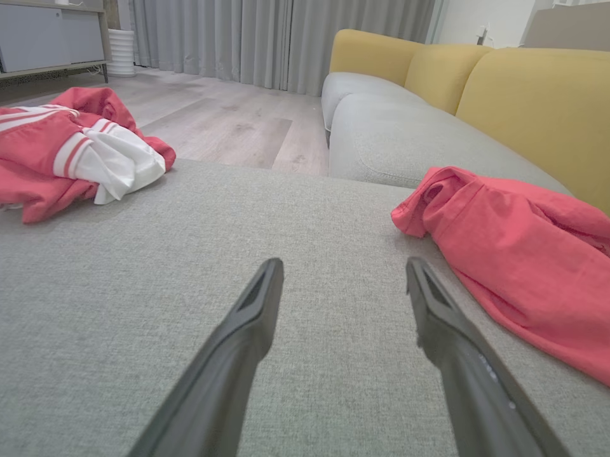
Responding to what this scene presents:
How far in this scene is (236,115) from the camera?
7.289ft

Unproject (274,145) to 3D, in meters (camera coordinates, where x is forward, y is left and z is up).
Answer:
(1.760, 0.163, 0.454)

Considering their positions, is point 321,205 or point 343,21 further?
point 343,21

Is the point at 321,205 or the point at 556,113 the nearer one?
the point at 321,205

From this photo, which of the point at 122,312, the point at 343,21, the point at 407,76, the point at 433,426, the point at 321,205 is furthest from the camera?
the point at 343,21

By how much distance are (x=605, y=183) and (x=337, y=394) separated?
0.85m

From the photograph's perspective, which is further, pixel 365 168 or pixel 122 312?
pixel 365 168

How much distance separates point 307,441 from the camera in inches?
5.80

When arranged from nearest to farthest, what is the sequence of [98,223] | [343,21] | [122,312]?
[122,312] → [98,223] → [343,21]

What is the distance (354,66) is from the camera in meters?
2.61

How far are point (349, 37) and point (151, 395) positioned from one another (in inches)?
115.46

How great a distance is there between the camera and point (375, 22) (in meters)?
3.14

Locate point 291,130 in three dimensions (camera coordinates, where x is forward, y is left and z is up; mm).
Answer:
(2068, 82, 636)

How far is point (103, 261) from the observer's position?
0.784ft

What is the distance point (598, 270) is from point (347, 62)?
280.5cm

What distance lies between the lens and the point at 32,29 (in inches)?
71.90

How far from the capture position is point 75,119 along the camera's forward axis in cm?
34.3

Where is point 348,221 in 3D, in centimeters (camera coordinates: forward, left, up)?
(31.6, -4.5, 0.7)

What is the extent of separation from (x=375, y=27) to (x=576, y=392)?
12.238ft

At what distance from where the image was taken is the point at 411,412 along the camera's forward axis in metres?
0.16

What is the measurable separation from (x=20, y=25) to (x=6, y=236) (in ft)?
7.30

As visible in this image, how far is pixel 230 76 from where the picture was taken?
137.89 inches

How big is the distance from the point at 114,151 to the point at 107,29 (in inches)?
112.12
